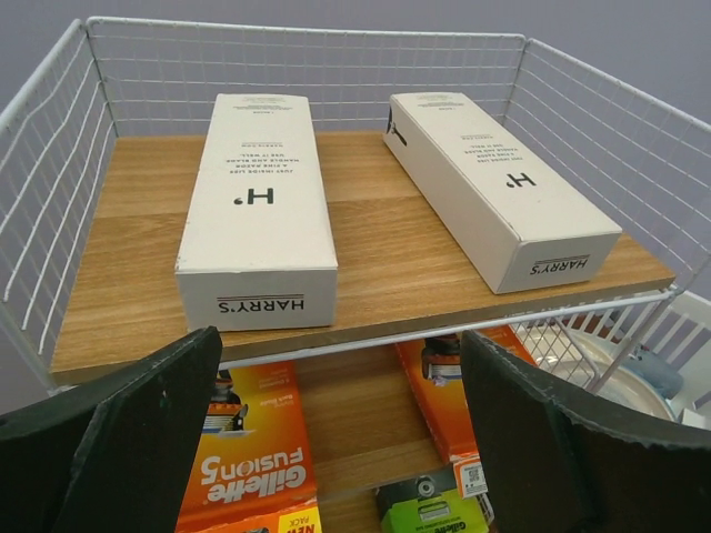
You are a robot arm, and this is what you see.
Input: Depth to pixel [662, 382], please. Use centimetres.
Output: 61.6cm.
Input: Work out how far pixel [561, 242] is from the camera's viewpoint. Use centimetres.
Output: 18.6cm.
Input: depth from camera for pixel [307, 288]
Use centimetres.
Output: 15.7cm.
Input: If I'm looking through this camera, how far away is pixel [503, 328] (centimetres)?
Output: 37.1cm.
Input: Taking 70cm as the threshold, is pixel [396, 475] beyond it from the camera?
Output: No.
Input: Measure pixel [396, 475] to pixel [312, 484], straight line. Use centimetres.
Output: 6.4cm.
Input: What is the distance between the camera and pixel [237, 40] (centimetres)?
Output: 26.8cm.
